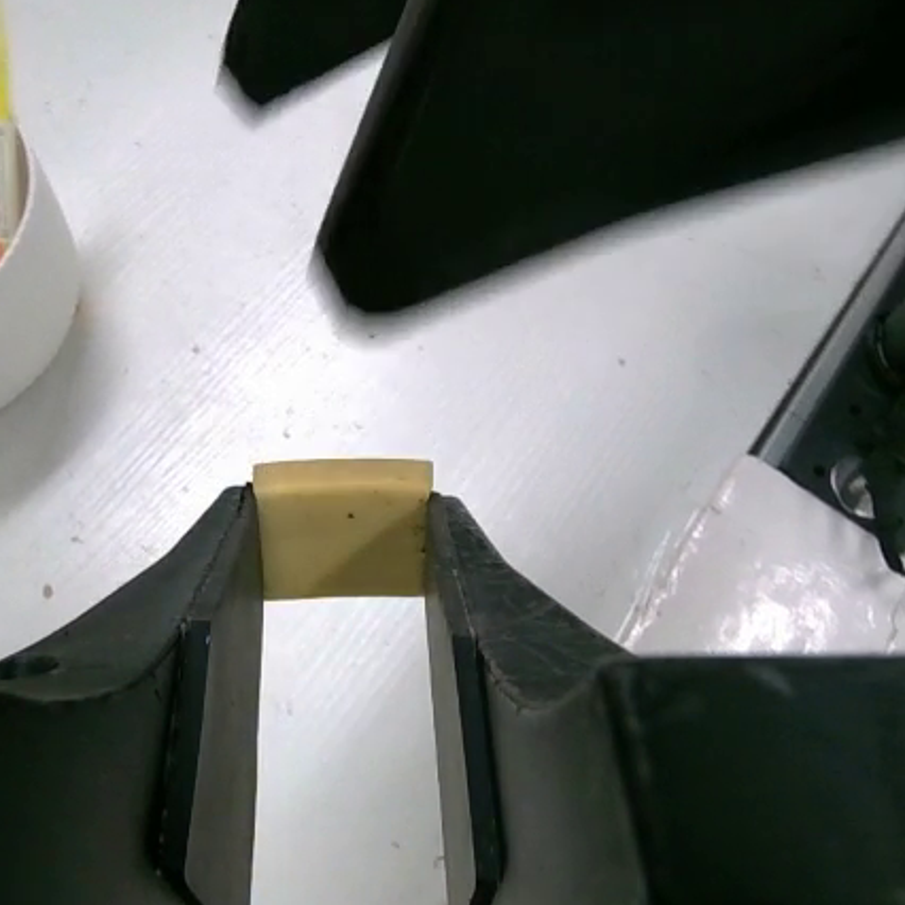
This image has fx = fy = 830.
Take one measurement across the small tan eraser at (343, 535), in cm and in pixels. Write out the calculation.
Real span: about 2.4 cm
Edge pixels: (342, 459), (345, 595)
Span in the image = sqrt((345 - 342)^2 + (595 - 459)^2) = 136 px
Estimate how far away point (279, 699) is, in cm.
6.7
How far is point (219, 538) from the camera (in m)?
0.116
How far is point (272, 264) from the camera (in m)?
0.423
